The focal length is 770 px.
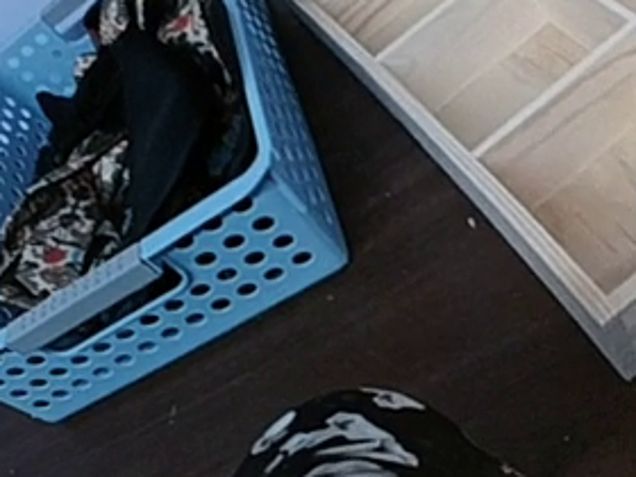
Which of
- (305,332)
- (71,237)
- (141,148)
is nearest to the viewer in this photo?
(305,332)

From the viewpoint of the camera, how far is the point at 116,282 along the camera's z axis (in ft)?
0.982

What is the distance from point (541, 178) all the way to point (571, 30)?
89mm

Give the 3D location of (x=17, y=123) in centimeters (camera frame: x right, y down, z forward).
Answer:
(-21.5, -8.3, 52.2)

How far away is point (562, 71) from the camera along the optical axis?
340 millimetres

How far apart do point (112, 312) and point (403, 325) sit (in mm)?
127

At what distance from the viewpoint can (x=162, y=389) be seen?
1.214 ft

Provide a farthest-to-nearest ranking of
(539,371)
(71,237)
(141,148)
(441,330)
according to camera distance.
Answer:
(71,237)
(141,148)
(441,330)
(539,371)

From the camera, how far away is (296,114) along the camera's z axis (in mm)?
394

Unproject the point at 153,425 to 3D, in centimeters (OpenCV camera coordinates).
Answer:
(-7.9, 9.1, 36.1)

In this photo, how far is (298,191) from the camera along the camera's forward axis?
315 millimetres

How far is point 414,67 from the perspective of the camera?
0.346 m

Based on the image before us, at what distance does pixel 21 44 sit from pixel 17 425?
0.272m

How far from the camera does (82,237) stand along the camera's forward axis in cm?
40.7

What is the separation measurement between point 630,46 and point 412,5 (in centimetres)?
16.6

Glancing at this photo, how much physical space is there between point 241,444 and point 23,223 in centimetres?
20.6

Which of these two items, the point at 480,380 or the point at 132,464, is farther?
the point at 132,464

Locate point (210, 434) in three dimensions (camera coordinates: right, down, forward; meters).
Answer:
(-0.048, 0.089, 0.339)

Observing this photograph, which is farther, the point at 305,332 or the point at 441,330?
the point at 305,332

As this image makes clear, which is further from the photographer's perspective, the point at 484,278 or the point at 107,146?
the point at 107,146

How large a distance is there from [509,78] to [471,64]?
2.0 cm

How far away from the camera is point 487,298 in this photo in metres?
0.303

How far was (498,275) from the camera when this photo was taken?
30.5 cm
